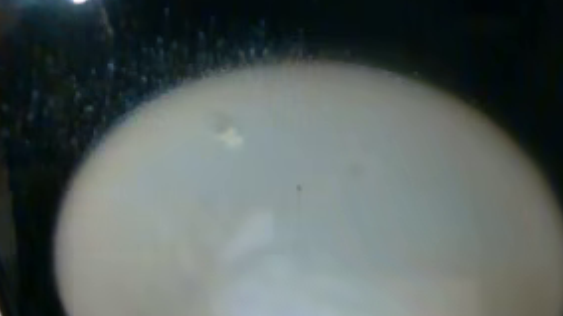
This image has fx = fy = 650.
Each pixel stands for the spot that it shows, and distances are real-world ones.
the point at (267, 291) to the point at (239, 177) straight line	0.6 in
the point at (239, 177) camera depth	2.8 in
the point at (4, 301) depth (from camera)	3.2 in
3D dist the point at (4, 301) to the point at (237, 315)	1.1 in
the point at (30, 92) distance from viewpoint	2.7 in
